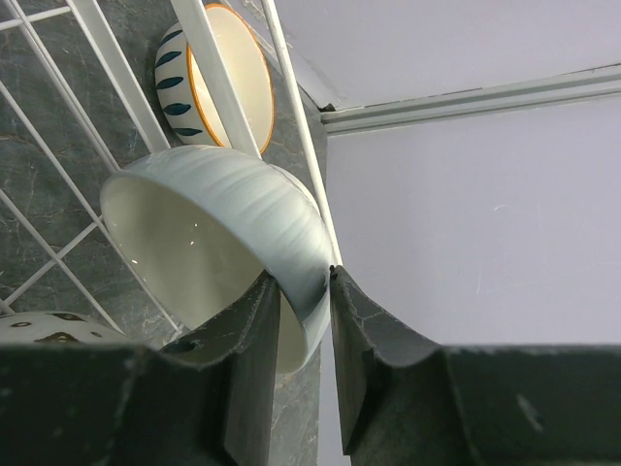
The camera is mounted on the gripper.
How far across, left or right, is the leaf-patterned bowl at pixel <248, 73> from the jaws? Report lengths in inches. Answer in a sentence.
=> The horizontal offset in the image from the tool tip to the leaf-patterned bowl at pixel <248, 73> is 2.0 in to the left.
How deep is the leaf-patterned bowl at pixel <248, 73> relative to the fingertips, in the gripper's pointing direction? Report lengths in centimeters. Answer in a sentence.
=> In the gripper's forward direction, the gap from the tips to the leaf-patterned bowl at pixel <248, 73> measures 22.7 cm.
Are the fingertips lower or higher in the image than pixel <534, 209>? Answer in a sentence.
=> In the image, the fingertips appear lower than pixel <534, 209>.
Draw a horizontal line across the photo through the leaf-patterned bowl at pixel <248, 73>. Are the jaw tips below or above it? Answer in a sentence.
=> The jaw tips appear below the leaf-patterned bowl at pixel <248, 73> in the photo.
